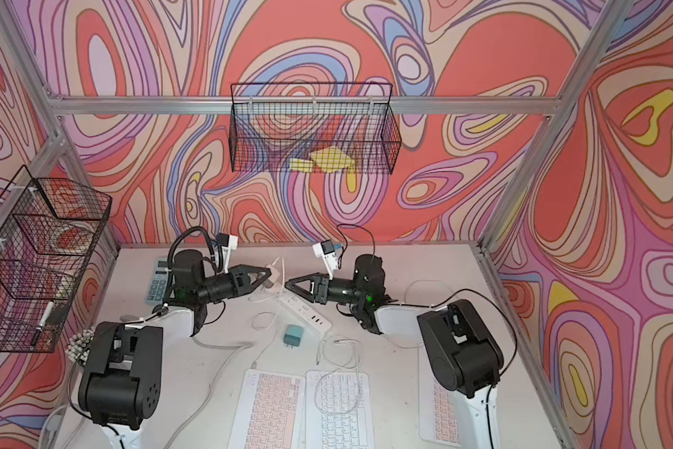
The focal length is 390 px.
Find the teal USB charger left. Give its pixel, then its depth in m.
(293, 335), 0.999 m
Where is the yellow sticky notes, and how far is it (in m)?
(329, 159), 0.933 m
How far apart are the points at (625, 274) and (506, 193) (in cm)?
43.9
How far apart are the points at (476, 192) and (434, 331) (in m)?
0.698
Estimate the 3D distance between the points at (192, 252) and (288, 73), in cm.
46.5
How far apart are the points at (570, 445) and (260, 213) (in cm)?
97.5
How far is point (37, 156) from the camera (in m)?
0.885
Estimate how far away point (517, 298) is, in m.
1.124
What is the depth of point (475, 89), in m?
0.913
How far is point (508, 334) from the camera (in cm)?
103.9
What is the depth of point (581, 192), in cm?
86.8
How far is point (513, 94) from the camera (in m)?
0.920
